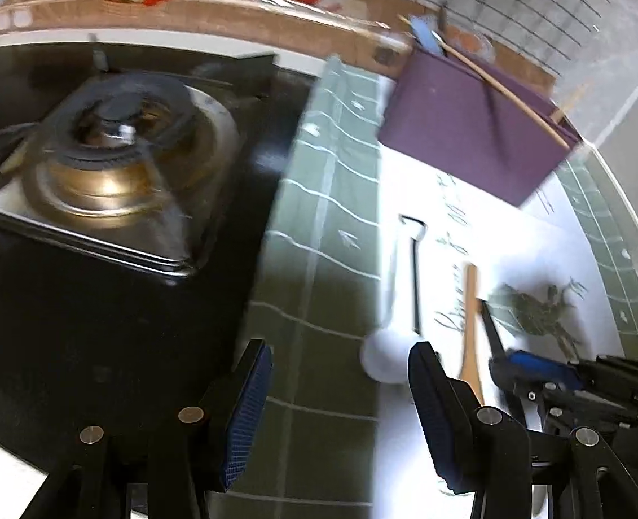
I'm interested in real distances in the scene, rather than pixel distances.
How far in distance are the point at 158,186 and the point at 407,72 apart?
0.218 meters

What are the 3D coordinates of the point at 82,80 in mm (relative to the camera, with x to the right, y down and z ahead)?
(-250, -184, 263)

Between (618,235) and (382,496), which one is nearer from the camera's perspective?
(382,496)

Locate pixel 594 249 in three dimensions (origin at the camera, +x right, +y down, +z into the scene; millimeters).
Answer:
(351, -12, 340)

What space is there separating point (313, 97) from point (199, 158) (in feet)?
0.460

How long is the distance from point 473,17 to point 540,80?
0.141 meters

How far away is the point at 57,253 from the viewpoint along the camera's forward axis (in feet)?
0.556

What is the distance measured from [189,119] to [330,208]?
0.386 ft

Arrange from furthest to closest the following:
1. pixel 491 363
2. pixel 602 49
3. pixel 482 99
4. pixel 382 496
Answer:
pixel 602 49, pixel 482 99, pixel 491 363, pixel 382 496

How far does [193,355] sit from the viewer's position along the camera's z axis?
0.164m

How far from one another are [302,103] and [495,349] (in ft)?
0.900

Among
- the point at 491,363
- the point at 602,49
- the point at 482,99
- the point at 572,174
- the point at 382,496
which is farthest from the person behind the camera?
the point at 572,174

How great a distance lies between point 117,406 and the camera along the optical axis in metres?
0.139

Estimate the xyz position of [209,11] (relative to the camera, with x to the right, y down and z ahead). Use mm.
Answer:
(-150, -325, 355)

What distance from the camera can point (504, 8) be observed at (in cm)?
30.9

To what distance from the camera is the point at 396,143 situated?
12.19 inches

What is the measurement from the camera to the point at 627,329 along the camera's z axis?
0.900ft

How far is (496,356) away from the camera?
0.214 meters

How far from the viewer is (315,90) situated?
1.069 ft

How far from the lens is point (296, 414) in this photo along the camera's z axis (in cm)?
16.0

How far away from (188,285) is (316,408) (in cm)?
9.6

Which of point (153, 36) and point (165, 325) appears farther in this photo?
point (153, 36)
